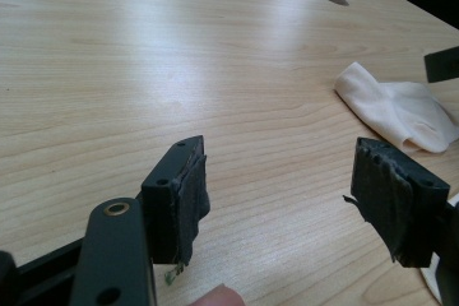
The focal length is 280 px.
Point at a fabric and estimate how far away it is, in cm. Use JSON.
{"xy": [398, 107], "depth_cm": 23.8}
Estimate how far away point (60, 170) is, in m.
0.124
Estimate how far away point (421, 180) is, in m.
0.072
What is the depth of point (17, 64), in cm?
16.6
